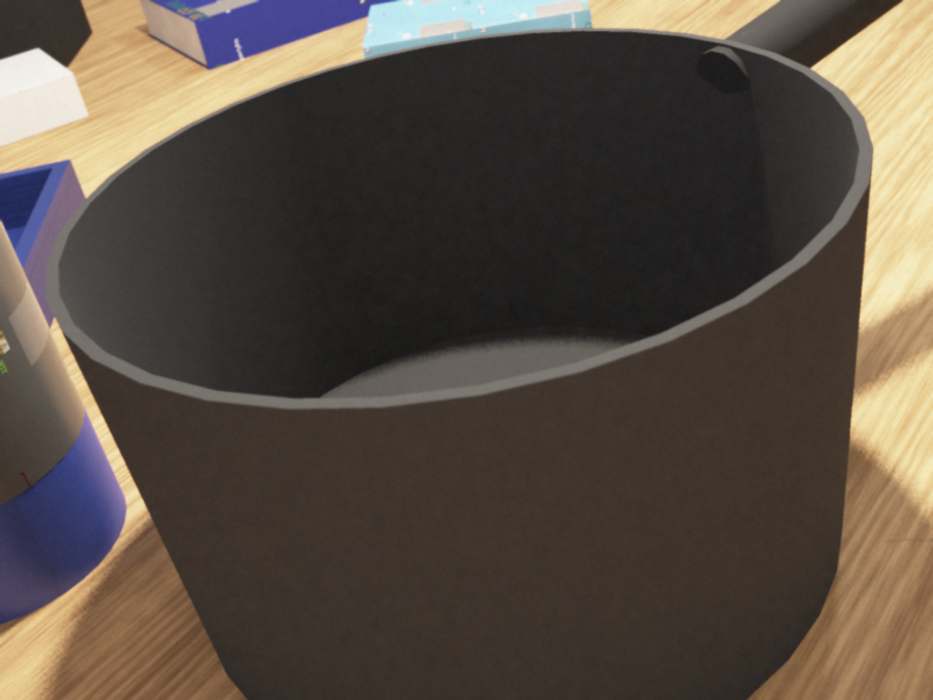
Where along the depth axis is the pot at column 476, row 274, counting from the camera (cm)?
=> 39.1 cm
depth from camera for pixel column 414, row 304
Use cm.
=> 39.3 cm
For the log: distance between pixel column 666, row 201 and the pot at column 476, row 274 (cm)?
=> 7.8 cm
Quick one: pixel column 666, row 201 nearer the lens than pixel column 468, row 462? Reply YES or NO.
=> NO
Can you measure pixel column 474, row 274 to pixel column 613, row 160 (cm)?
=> 6.9 cm
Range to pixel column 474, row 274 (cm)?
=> 39.1 cm
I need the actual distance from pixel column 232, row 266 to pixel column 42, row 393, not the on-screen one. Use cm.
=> 7.1 cm
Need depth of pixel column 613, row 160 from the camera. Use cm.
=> 35.4 cm
